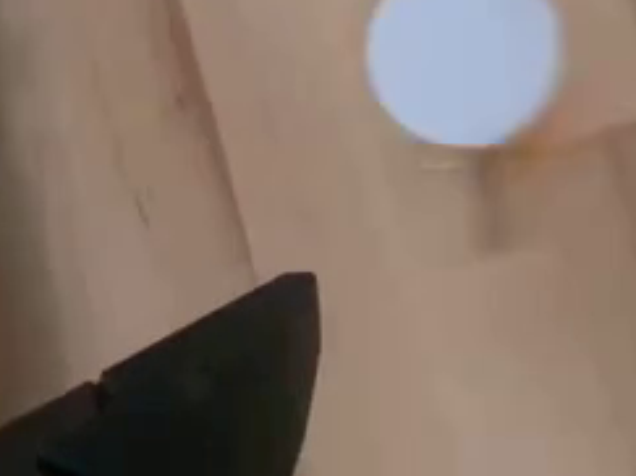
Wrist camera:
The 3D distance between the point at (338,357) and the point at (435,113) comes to 10.3 centimeters.
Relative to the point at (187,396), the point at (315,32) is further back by 19.5 centimeters.
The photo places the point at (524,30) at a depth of 18.4 centimeters.
